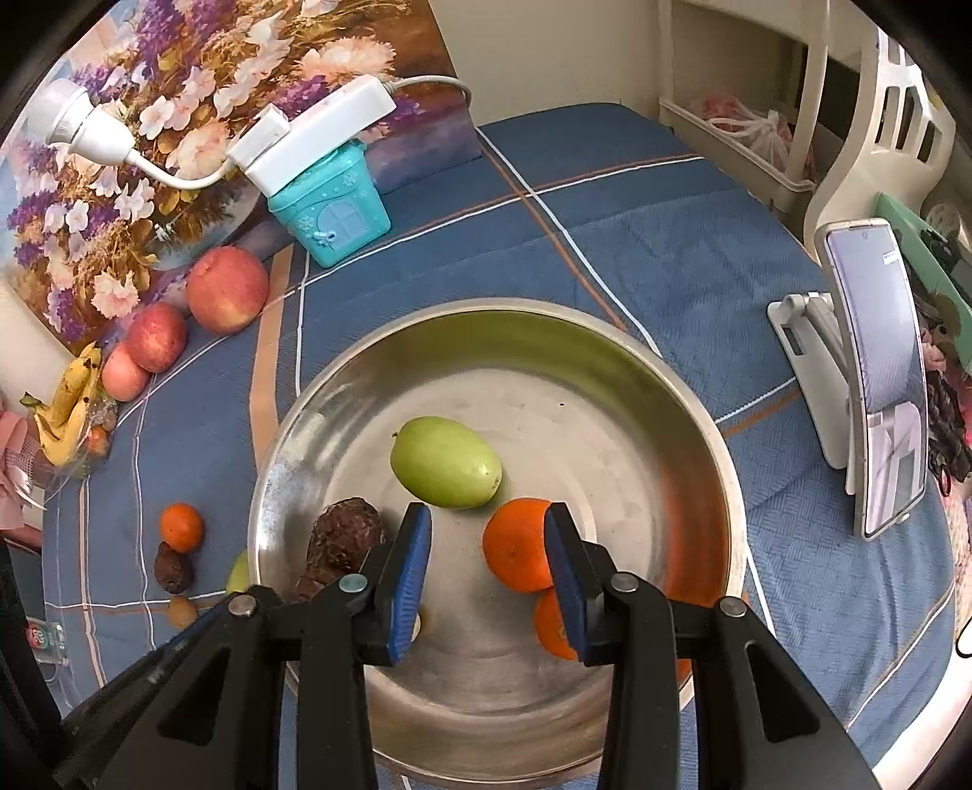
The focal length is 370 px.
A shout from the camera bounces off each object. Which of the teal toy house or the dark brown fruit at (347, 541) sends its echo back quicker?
the dark brown fruit
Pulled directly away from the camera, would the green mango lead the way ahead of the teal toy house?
no
